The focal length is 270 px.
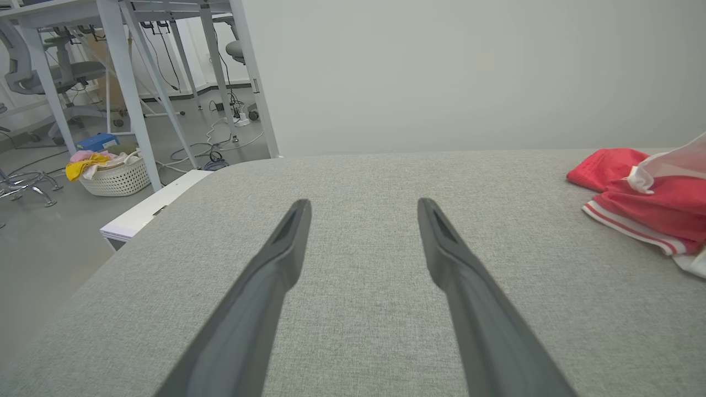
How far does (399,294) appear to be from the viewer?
0.736 ft

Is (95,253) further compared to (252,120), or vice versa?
(252,120)

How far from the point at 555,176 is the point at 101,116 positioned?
2.816 m

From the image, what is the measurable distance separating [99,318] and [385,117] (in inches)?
24.46

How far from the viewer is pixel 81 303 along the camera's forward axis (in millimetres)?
257

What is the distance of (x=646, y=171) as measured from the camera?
0.235m

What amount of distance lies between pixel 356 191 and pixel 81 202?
1.464 m

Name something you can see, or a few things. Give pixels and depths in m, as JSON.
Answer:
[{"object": "garment", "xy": [646, 202], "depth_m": 0.229}]

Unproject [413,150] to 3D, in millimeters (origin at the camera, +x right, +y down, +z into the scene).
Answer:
(161, -106, 717)

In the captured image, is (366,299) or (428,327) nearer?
(428,327)

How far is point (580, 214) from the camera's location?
27.9 centimetres

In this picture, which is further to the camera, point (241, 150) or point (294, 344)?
point (241, 150)

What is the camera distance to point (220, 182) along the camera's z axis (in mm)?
438

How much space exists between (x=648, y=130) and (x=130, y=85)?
1.480m

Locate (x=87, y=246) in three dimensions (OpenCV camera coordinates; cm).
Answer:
(-92.7, 19.9, 90.1)

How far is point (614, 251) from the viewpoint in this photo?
23.5 centimetres

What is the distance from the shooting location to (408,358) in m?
0.186

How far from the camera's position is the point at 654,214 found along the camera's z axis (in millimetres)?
224
